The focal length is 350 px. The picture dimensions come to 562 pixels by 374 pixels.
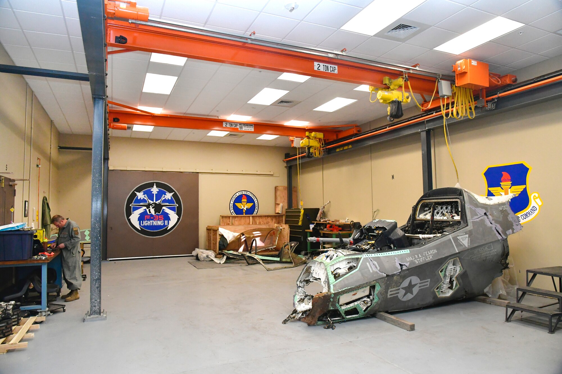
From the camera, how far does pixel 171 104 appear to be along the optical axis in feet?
27.9

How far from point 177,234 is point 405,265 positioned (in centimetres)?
895

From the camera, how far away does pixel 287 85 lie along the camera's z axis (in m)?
7.17

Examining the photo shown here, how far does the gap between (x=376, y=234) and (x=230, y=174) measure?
8.47 metres

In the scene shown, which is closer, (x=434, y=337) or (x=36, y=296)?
(x=434, y=337)

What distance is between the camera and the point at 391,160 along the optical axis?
9477 millimetres

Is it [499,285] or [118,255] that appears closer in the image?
[499,285]

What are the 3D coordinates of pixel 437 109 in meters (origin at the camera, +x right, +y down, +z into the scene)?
(3.35, -1.66, 7.61)

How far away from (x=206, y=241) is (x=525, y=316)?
9684 mm

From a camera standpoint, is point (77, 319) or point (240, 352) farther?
point (77, 319)

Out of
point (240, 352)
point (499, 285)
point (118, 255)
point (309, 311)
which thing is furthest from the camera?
point (118, 255)

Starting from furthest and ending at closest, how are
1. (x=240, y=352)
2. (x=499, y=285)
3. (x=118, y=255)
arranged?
(x=118, y=255)
(x=499, y=285)
(x=240, y=352)

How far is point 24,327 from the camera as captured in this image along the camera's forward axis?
4301mm

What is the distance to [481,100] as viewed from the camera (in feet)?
21.6

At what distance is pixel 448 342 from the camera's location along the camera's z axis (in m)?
3.92

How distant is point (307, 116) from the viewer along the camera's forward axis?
31.8 ft

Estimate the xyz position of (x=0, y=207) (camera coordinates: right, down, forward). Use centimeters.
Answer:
(-434, 32, 550)

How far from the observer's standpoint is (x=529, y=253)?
637cm

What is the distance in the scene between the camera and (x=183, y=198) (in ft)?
40.1

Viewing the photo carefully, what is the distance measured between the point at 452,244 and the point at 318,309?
2180mm

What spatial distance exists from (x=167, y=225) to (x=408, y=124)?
8156 millimetres

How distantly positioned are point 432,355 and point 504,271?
373 centimetres

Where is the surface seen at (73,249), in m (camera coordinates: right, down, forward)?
(-3.51, 1.06, 5.99)
